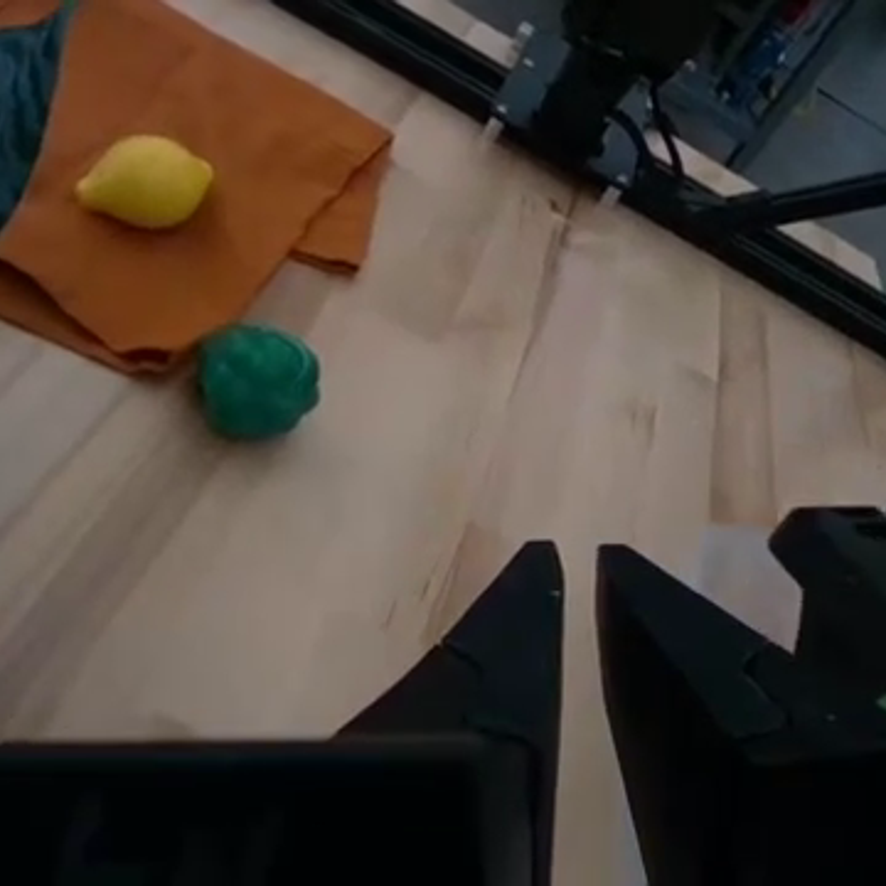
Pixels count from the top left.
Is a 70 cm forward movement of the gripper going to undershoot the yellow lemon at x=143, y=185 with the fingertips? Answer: nope
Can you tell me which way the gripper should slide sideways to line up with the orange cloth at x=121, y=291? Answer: left
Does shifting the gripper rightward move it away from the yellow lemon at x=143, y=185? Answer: yep
